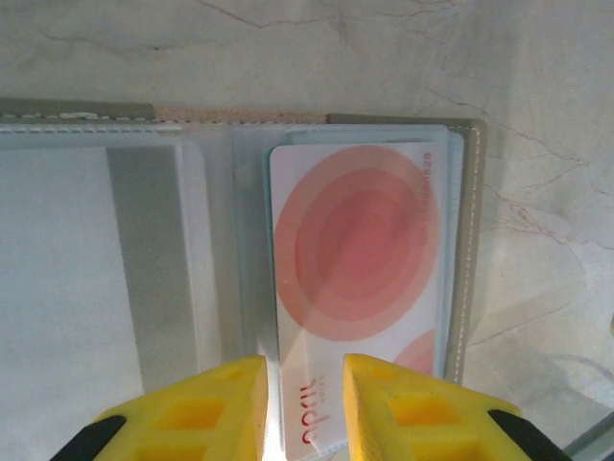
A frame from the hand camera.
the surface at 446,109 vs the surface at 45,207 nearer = The surface at 45,207
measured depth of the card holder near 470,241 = 14.1 centimetres
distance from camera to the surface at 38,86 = 7.2 centimetres
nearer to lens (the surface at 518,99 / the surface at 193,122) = The surface at 193,122
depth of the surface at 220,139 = 8.4 centimetres
